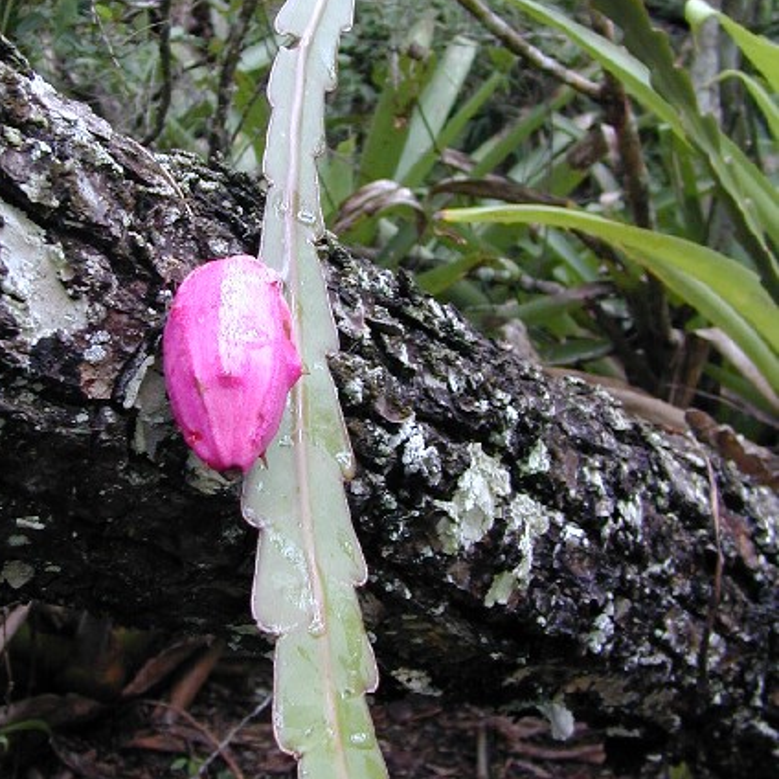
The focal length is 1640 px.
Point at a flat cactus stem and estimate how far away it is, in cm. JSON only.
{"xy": [316, 465], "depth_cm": 57.8}
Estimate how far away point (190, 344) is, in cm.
55.4
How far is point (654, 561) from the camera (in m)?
0.824
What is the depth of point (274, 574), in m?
0.553
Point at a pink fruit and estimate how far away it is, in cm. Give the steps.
Position in the image: (230, 361)
Edge pixels: (226, 469), (232, 258)
Size in the image = sqrt((232 - 226)^2 + (469 - 258)^2) = 211 px
Actual size ≈ 7.1 cm
Distance from the camera = focal length * actual size / size in the image = 1640 * 7.1 / 211 = 55.2 cm
